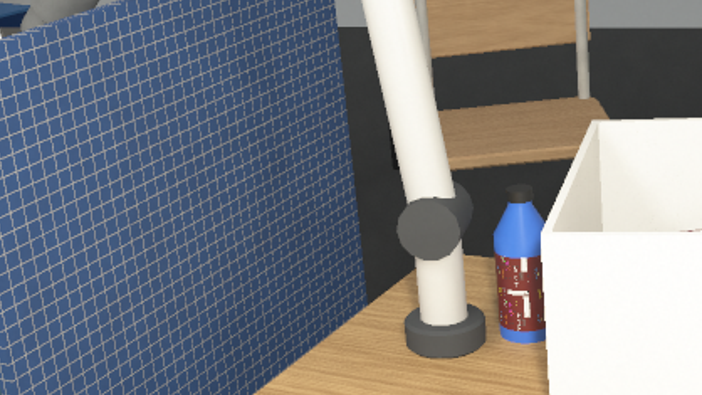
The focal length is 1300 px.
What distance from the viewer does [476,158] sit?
114.12 inches

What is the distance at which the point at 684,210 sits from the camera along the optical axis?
1558 millimetres

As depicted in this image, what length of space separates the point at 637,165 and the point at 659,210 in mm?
62

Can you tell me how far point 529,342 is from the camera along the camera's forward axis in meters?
1.51

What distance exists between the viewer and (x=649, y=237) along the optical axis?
119.2 cm

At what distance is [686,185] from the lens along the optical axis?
154.8cm

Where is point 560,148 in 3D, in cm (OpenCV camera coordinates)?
(45.8, -10.6, 289.2)

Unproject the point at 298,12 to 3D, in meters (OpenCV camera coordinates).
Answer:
(-0.069, -0.241, 1.711)

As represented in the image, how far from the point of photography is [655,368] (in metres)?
1.23

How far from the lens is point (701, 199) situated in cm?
154.8

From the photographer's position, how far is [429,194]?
1449 millimetres
